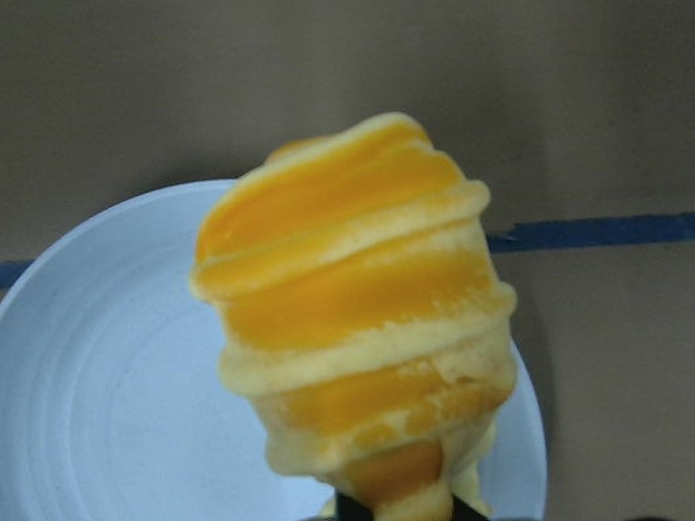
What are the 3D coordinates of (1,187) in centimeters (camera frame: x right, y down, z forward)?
(-12.6, -2.7, 22.0)

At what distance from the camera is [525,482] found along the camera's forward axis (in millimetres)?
201

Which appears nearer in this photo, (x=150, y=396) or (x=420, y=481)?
(x=420, y=481)

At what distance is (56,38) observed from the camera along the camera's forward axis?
0.214 m

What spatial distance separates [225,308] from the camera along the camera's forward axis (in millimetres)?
120

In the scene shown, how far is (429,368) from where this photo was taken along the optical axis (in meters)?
0.112

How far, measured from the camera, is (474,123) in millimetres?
213

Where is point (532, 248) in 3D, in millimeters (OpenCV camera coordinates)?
(66, -4, 218)

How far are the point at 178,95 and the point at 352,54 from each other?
6.3 cm

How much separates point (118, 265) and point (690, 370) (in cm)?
20.8

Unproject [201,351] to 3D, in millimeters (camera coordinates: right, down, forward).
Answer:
(-54, 34, 222)

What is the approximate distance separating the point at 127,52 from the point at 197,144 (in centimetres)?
4.0

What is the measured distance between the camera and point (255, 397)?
0.118 metres

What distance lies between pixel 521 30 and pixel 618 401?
0.449ft

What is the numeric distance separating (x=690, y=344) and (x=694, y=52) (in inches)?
4.01

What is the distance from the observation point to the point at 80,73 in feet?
0.704

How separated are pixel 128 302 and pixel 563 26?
0.180 meters

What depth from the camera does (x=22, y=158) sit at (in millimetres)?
218

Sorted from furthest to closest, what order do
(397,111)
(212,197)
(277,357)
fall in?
(397,111) > (212,197) > (277,357)

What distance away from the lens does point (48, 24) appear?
0.699 ft

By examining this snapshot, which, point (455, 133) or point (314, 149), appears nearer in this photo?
point (314, 149)

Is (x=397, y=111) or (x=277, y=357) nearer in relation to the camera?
(x=277, y=357)

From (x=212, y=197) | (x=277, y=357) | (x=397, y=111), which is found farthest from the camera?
(x=397, y=111)
